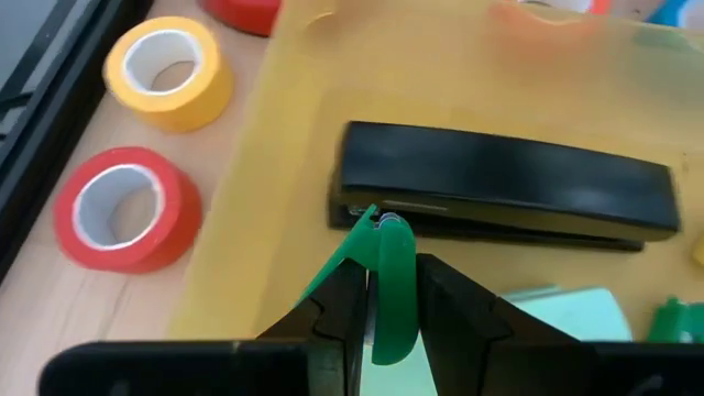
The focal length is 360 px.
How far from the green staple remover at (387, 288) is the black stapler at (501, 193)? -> 0.062 m
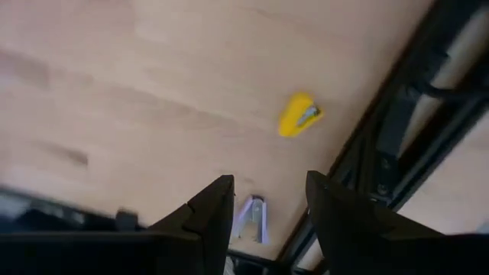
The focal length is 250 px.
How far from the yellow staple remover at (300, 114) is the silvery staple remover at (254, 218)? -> 0.145 m
